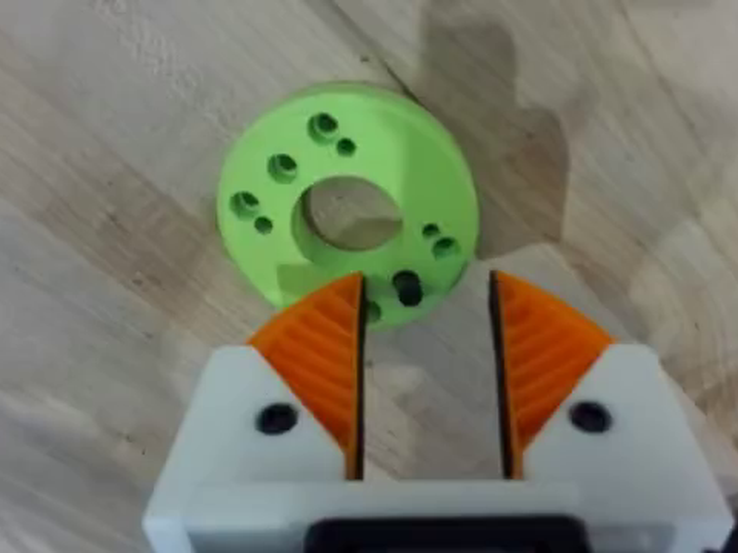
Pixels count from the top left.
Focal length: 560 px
Where along the depth axis is the point at 60,26, counting from the camera in centimetres?

~18.7 cm

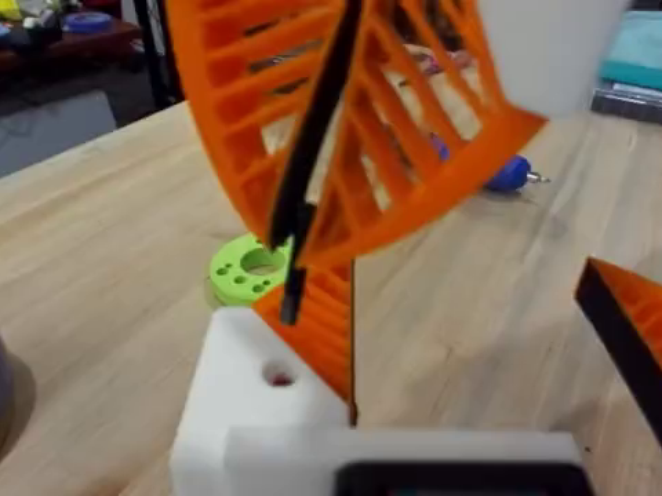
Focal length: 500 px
Where along the depth axis is the point at 538,391, counting from the camera in centimetres?

~34.3 cm

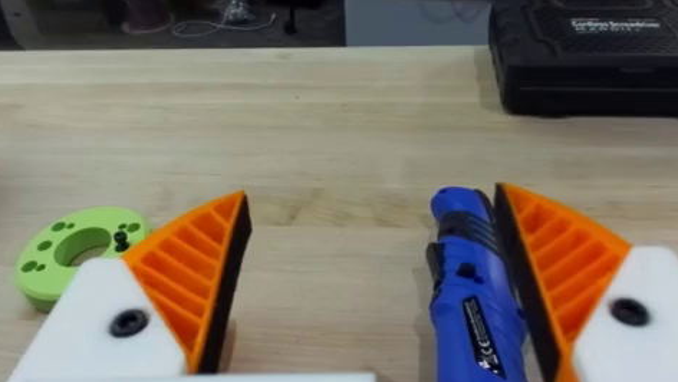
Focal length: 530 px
Where along the depth axis is the point at 644,168, counting from the camera in centimetres?

~43.1 cm

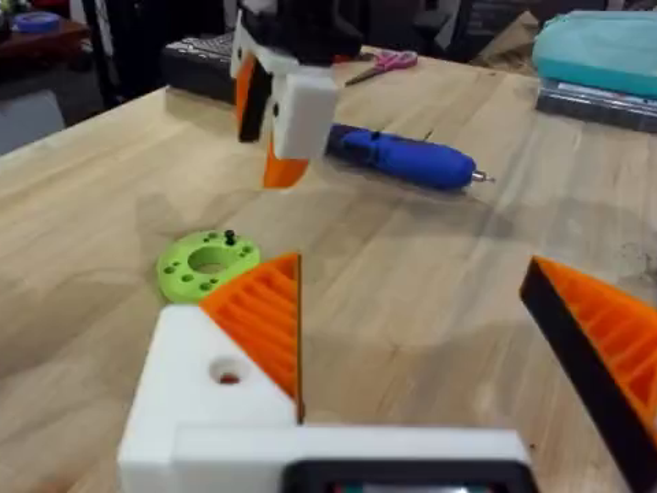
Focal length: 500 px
Where along the depth axis is the point at 229,374, counting from the camera in centimetres?

~13.5 cm

